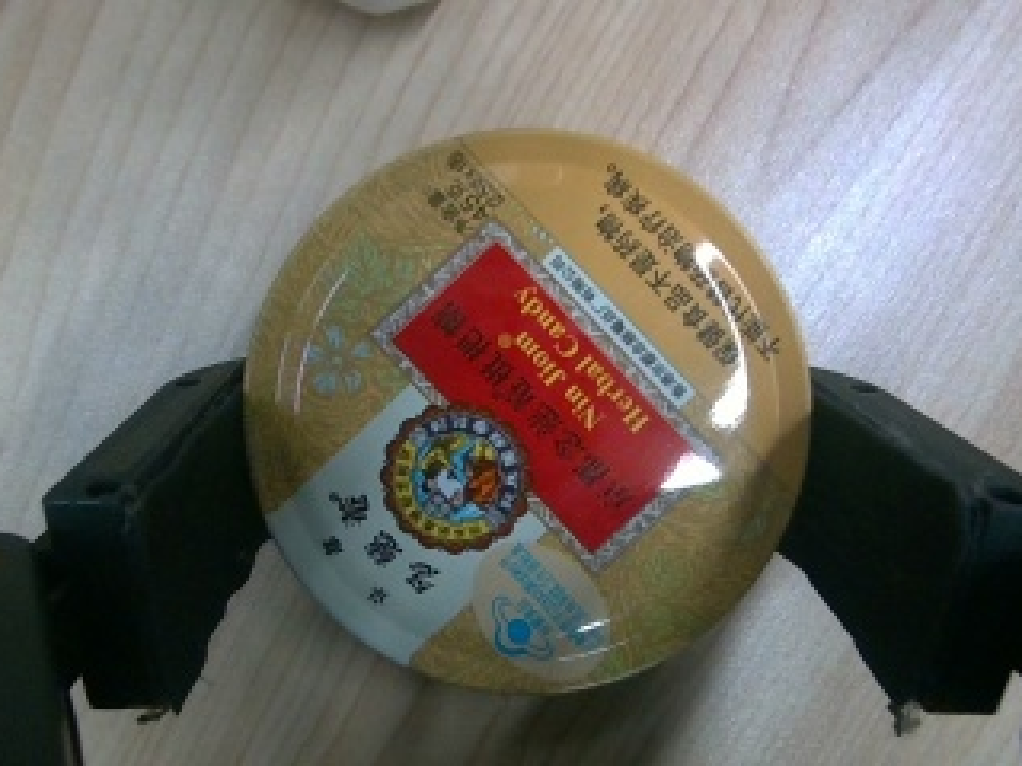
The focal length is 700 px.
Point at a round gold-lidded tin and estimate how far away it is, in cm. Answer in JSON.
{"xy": [528, 400], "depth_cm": 7.6}
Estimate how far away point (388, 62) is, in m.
0.109
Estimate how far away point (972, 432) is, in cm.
10.5
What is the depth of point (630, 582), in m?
0.076
